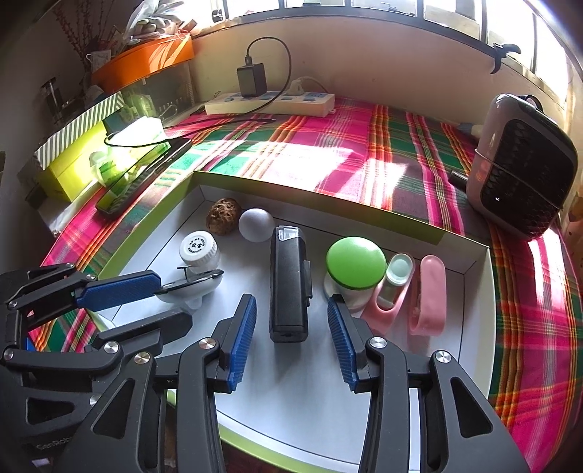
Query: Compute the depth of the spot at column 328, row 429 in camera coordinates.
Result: 0.088 m
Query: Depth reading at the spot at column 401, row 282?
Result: 0.114 m
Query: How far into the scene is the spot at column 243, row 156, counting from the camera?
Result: 0.251 m
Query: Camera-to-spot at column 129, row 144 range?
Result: 0.260 m
